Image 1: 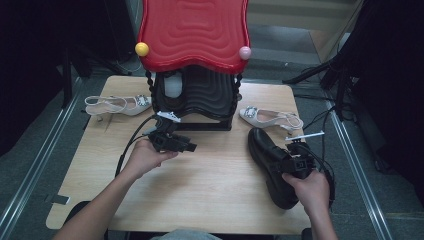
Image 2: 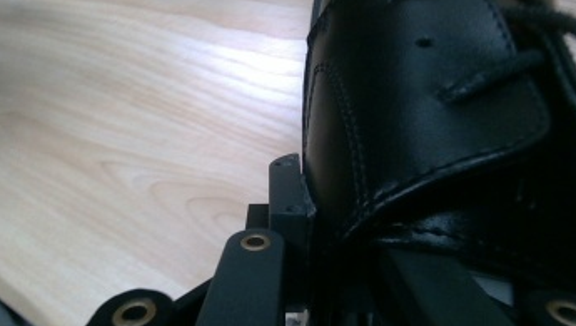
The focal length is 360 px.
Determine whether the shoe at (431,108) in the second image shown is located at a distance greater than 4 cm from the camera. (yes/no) yes
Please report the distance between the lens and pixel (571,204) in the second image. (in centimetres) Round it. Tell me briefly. Depth: 7 cm.
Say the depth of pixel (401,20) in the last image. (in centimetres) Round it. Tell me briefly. It's roughly 9 cm from the lens.
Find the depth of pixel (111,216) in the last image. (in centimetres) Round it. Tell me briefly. Roughly 24 cm from the viewpoint.
